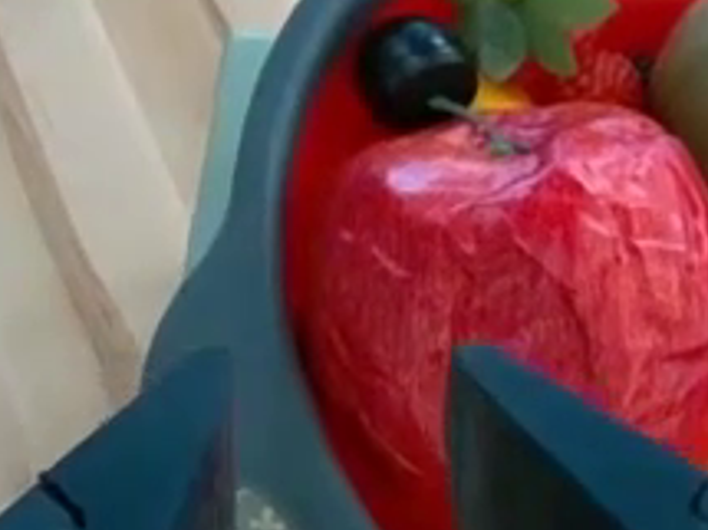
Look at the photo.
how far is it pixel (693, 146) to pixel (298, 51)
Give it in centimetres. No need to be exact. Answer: Roughly 9 cm.
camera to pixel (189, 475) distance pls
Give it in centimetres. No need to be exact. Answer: Roughly 8 cm.
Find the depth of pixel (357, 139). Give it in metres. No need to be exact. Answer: Roughly 0.21 m.
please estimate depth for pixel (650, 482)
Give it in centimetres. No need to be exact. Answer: Roughly 8 cm.
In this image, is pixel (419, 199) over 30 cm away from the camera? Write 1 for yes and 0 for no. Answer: 0
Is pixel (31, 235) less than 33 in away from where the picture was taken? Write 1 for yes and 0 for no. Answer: 1
